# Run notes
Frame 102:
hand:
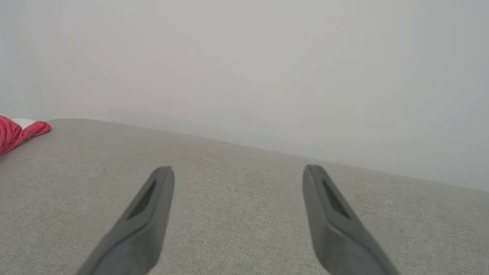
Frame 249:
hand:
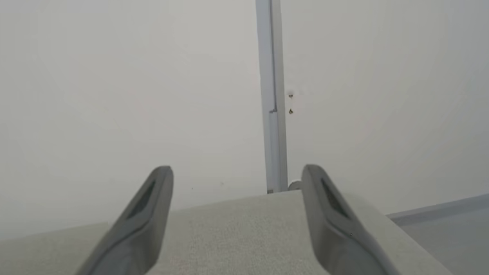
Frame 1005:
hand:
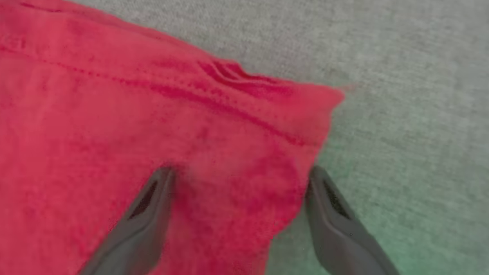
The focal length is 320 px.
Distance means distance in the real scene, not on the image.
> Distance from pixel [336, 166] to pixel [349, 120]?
Somewhere around 1.9cm.
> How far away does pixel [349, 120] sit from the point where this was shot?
Somewhere near 12.6cm.
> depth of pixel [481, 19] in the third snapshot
Maybe 13.3cm.
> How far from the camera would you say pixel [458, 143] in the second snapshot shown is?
Depth: 92.4cm.
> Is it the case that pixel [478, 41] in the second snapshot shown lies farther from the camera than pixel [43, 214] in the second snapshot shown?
Yes.
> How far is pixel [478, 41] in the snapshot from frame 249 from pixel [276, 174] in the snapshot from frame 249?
Roughly 63.3cm in a straight line.
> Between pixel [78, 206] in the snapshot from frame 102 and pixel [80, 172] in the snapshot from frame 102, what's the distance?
~8.2cm
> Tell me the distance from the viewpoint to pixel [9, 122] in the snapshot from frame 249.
54.5cm or so.
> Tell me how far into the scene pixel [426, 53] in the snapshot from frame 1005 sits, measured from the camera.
Roughly 13.1cm.
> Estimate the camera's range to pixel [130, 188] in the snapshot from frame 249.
I'd estimate 64.5cm.
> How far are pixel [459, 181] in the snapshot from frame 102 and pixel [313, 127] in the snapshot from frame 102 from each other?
I get 26.1cm.
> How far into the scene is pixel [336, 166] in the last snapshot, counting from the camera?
The depth is 12.3cm.
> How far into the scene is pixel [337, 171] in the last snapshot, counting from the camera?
Close to 12.2cm.
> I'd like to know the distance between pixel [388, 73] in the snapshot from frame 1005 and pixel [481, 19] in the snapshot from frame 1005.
Somewhere around 4.8cm.
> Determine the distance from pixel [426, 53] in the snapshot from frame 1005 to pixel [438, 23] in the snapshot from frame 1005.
I get 1.5cm.
